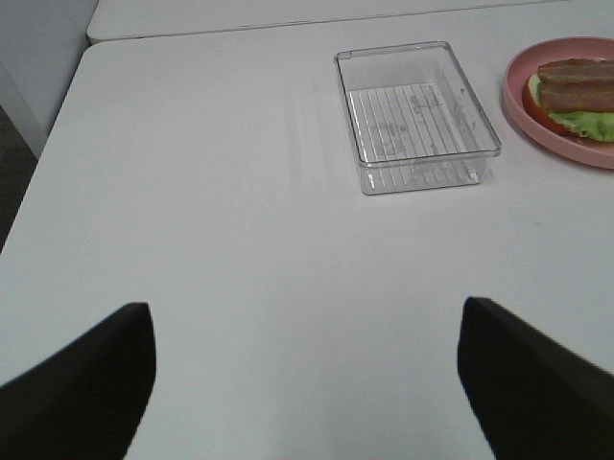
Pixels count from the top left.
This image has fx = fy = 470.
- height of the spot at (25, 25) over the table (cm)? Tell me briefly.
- It's 9.1 centimetres up.
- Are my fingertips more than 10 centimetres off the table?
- Yes
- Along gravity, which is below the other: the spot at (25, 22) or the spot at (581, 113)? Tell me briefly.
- The spot at (581, 113) is lower.
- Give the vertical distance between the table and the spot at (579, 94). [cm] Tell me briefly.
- Its height is 3.3 centimetres.
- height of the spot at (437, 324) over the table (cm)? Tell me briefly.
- It's 0.0 centimetres up.
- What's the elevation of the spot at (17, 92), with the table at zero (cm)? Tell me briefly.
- It's 5.2 centimetres up.
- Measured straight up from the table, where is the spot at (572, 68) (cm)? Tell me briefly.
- It's 3.2 centimetres up.
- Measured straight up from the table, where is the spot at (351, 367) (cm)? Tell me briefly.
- Its height is 0.0 centimetres.
